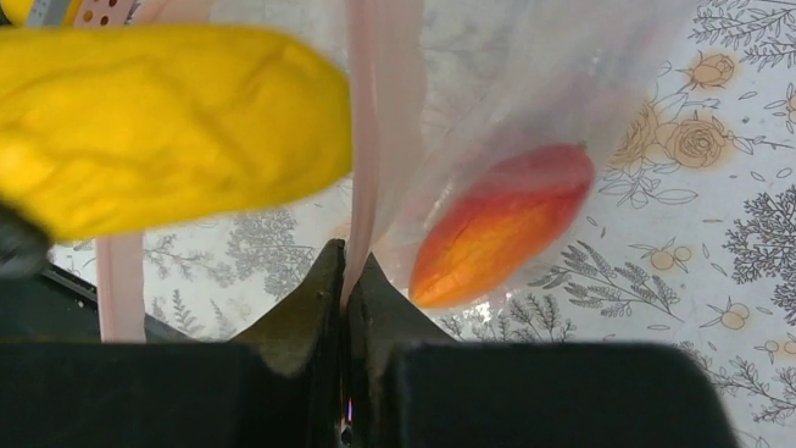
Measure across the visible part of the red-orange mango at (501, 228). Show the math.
Real size: about 5.0 cm
Edges: (468, 189), (528, 260)
Size in pixels = sqrt((528 - 468)^2 + (260 - 189)^2) = 93 px
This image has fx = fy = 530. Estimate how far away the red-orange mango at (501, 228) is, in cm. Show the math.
Depth = focal length * real size / size in pixels = 530 * 5.0 / 93 = 28.5 cm
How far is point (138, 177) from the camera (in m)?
0.109
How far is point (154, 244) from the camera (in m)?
0.387
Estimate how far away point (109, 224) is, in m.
0.115
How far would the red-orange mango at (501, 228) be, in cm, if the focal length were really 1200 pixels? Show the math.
Depth = focal length * real size / size in pixels = 1200 * 5.0 / 93 = 64.5 cm
